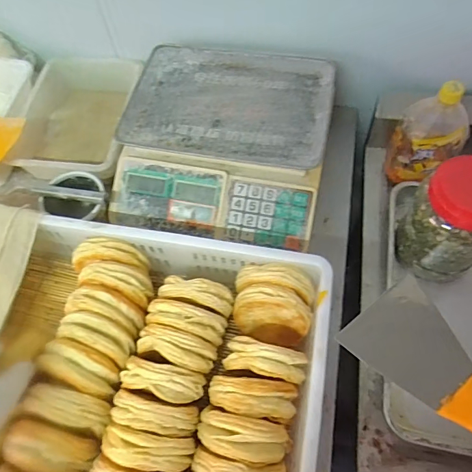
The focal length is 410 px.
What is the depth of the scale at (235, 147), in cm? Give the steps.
Edges: (116, 127), (323, 159)
Physical size ≈ 36.0 cm
Size in pixels = sqrt((323 - 116)^2 + (159 - 127)^2) = 209 px
Distance = focal length * physical size / size in pixels = 410 * 36.0 / 209 = 70.6 cm
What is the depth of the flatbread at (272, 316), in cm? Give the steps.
Edges: (233, 315), (313, 315)
Physical size ≈ 11.0 cm
Size in pixels = 313 - 233 = 80 px
Distance = focal length * physical size / size in pixels = 410 * 11.0 / 80 = 56.4 cm
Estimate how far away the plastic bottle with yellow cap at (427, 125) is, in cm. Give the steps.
Edges: (384, 169), (466, 111)
Physical size ≈ 16.4 cm
Size in pixels = sqrt((466 - 384)^2 + (169 - 111)^2) = 100 px
Distance = focal length * physical size / size in pixels = 410 * 16.4 / 100 = 67.2 cm
